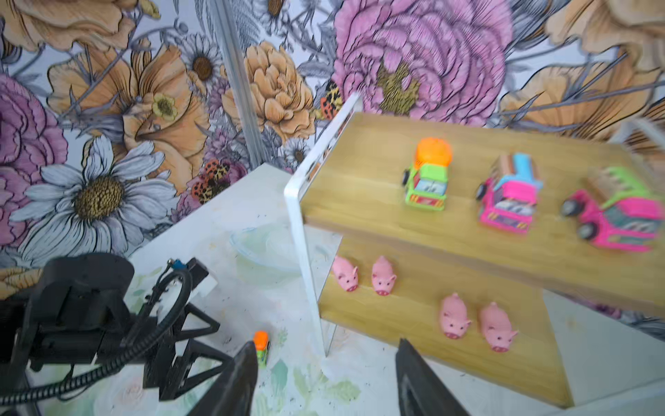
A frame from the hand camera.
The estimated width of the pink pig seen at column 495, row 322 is 3.3 centimeters.
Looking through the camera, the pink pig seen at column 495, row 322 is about 27.1 centimeters away.
